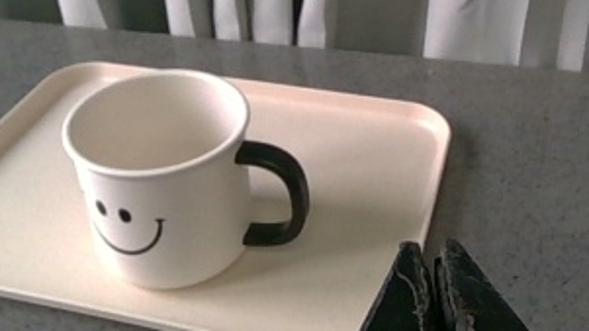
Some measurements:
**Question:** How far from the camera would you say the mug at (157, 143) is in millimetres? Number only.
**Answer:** 454

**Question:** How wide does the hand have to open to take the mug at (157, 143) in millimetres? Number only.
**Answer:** 88

